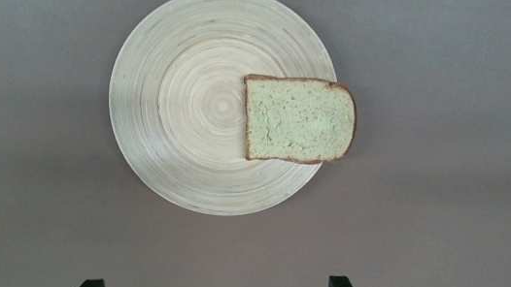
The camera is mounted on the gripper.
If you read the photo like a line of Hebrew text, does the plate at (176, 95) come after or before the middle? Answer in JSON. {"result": "after"}
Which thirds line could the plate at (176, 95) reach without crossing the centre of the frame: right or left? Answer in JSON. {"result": "left"}
